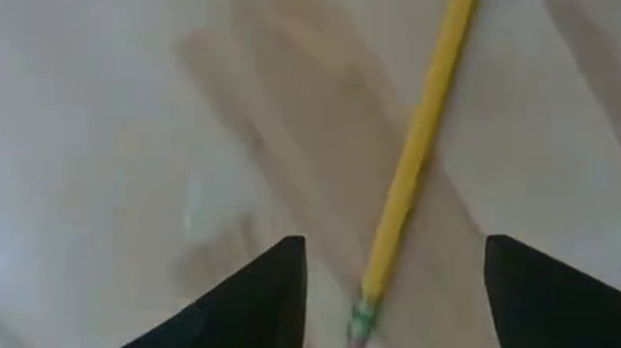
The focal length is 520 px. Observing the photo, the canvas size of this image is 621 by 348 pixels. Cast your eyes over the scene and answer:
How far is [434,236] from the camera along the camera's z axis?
0.147 m

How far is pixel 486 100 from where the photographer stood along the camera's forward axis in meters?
0.135

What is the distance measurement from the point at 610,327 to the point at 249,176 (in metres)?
0.102

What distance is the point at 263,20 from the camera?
0.444 feet

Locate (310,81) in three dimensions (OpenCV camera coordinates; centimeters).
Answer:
(0.0, -2.5, 13.8)

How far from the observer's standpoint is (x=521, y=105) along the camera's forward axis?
134 mm

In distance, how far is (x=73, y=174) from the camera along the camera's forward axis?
153 millimetres

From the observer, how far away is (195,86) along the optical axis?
142 mm

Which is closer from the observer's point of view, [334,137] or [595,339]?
[595,339]

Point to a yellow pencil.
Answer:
(429, 115)

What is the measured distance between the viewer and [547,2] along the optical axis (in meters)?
0.126

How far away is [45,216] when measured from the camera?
158 millimetres

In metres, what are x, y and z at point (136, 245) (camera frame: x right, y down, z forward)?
(-0.051, 0.021, 0.157)

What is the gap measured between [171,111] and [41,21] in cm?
4.1

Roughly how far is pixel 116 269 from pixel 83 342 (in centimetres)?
2.9

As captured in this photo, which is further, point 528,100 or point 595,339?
point 528,100

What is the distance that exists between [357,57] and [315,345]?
8.8cm
